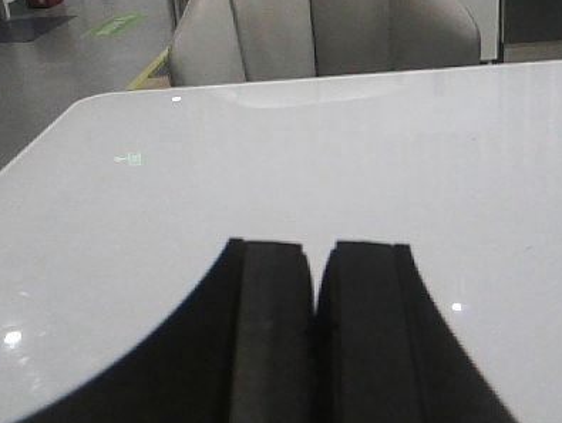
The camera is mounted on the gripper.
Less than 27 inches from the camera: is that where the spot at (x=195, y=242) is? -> Yes
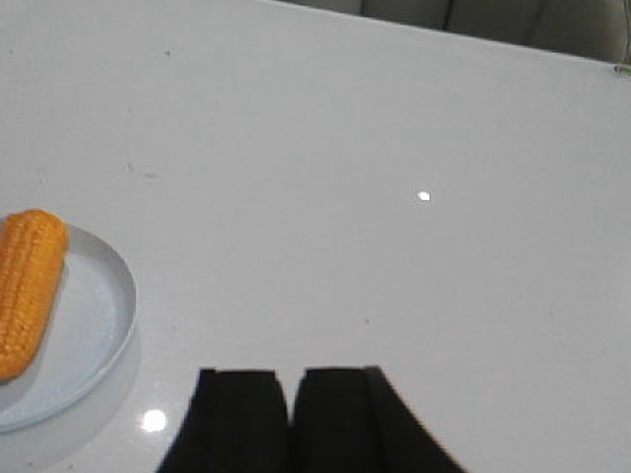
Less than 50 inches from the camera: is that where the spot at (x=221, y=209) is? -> Yes
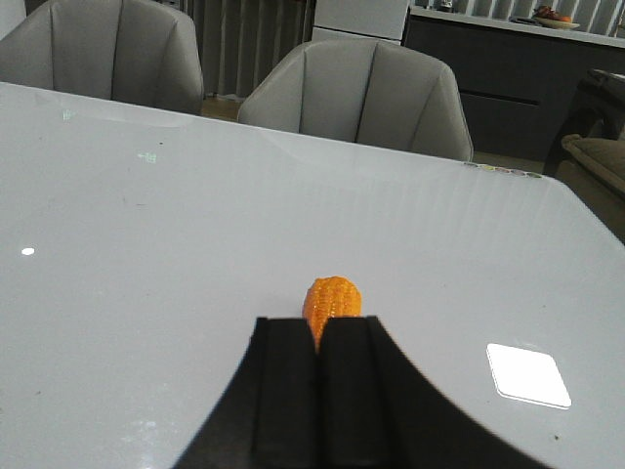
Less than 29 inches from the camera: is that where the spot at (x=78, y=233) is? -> Yes
